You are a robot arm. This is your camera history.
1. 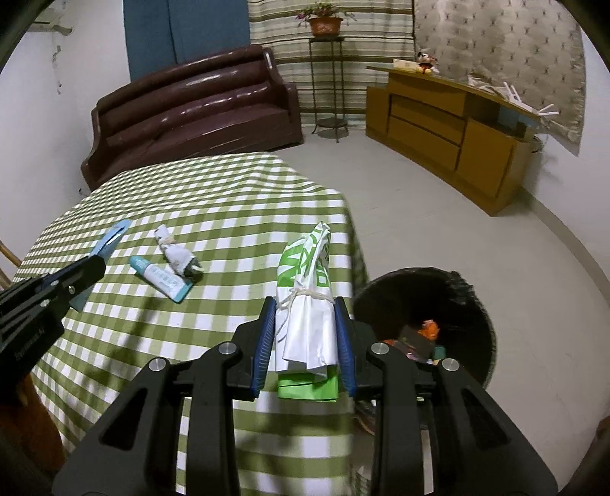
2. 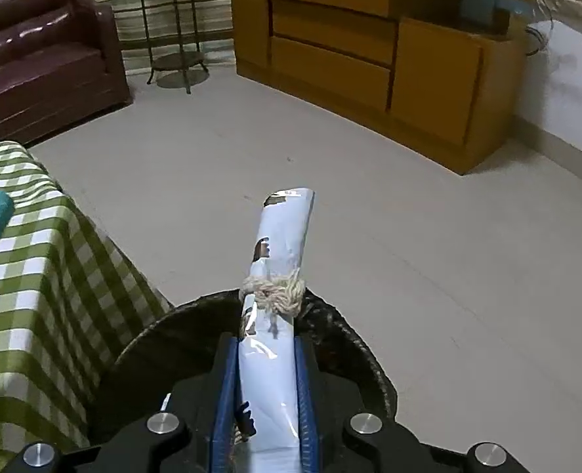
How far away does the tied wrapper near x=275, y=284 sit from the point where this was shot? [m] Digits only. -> 0.127
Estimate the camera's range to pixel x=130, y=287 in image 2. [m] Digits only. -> 0.352
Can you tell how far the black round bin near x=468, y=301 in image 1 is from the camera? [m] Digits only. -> 0.266
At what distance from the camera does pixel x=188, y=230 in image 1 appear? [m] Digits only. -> 0.242
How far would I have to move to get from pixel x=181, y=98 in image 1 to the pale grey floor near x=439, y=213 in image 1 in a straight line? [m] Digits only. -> 2.186
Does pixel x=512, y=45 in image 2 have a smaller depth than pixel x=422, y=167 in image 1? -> Yes
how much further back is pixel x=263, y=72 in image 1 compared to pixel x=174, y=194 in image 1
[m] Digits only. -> 1.390
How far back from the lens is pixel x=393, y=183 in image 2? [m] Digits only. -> 1.279
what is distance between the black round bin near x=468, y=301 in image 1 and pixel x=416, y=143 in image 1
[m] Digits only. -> 1.486
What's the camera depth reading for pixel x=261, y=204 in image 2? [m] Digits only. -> 1.211
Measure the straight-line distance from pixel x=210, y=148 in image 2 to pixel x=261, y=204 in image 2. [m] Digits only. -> 0.403
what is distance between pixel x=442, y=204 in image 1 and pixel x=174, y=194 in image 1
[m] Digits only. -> 1.298
